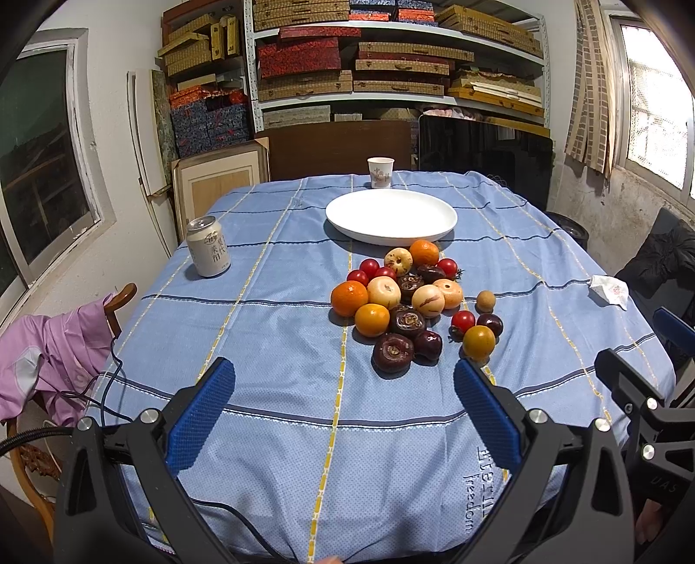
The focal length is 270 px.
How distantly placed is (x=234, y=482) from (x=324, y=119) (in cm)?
162.8

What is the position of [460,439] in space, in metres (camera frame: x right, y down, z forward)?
(0.102, 0.134, 0.188)

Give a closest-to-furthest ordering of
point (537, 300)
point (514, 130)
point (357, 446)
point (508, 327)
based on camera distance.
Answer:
point (357, 446) < point (508, 327) < point (537, 300) < point (514, 130)

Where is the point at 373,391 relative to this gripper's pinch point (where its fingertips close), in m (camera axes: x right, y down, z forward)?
(0.030, 0.068, 0.113)

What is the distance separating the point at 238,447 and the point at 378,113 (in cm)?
168.8

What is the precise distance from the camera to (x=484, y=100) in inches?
44.81

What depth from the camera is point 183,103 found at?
1193mm

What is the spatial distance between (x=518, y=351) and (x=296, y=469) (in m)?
0.27

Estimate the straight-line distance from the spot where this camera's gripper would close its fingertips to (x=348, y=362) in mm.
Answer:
151

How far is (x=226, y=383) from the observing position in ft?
0.32

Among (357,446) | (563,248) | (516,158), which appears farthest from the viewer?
(516,158)

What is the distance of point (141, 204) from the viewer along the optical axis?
116.7 centimetres

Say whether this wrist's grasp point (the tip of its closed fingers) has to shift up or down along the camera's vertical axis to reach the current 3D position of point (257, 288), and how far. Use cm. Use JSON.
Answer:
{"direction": "up", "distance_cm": 3.1}

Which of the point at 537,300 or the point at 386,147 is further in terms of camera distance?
the point at 386,147

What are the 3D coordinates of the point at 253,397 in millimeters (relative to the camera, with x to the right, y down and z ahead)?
(-90, 111, 241)

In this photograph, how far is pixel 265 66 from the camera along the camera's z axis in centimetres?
101.2

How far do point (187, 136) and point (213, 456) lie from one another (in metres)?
1.85

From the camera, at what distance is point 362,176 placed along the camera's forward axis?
81.3 cm

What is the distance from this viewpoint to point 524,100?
1.10 meters

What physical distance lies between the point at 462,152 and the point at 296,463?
1.62 m

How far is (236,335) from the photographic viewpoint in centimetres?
31.1

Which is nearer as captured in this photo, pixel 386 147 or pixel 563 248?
pixel 563 248

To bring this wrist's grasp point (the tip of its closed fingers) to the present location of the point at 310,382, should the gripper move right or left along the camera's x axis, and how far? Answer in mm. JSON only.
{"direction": "left", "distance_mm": 32}

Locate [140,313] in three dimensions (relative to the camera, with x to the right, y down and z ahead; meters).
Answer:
(-0.325, 0.044, 0.336)

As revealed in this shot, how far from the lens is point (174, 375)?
258mm

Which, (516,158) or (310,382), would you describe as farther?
(516,158)

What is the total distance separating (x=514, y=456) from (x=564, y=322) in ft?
1.15
